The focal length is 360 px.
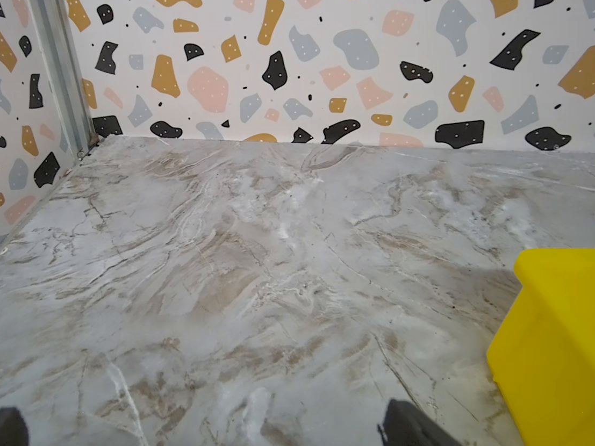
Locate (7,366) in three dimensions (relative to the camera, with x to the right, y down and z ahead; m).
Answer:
(-0.191, 0.090, 0.202)

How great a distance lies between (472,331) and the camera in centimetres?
28.0

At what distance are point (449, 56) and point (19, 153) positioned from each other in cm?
52.0

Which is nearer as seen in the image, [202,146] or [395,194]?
[395,194]

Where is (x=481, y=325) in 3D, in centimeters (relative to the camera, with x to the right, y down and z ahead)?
(11.8, 6.5, 28.6)

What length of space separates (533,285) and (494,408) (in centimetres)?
7.4

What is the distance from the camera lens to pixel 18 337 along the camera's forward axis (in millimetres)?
219

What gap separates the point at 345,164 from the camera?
453 millimetres

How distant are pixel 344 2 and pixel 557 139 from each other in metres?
0.320

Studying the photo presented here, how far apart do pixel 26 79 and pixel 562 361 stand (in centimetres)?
51.6

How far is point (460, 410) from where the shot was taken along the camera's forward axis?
0.767 feet

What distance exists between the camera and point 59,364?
0.210 metres

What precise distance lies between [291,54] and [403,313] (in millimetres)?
317

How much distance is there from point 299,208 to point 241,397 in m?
0.197

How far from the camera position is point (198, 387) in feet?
0.705

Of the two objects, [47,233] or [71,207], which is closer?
[47,233]

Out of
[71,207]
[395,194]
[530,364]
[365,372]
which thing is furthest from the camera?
[395,194]

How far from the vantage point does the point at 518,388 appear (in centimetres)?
22.8

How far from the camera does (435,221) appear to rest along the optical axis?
14.85 inches

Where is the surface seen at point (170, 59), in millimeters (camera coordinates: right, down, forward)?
(-165, -199, 442)

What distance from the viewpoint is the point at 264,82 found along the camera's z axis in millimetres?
470

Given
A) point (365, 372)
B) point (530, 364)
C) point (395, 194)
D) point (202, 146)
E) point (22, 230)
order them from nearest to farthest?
point (530, 364), point (365, 372), point (22, 230), point (395, 194), point (202, 146)

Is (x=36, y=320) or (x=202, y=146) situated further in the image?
(x=202, y=146)
